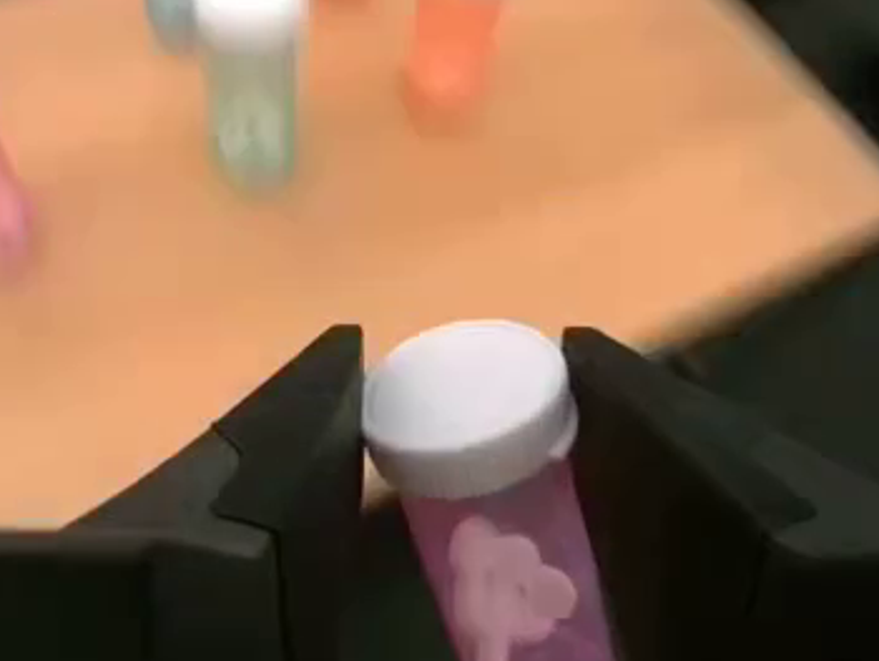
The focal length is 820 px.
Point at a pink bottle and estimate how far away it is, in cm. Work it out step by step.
Position in the image: (470, 423)
Edges: (408, 520), (574, 493)
Span in pixels = √((574 − 408)² + (520 − 493)²) = 168 px
Physical span ≈ 2.0 cm
Depth = focal length × physical span / span in pixels = 820 × 2.0 / 168 = 9.8 cm
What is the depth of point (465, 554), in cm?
9.8
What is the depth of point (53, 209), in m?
0.22
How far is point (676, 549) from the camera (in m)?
0.07
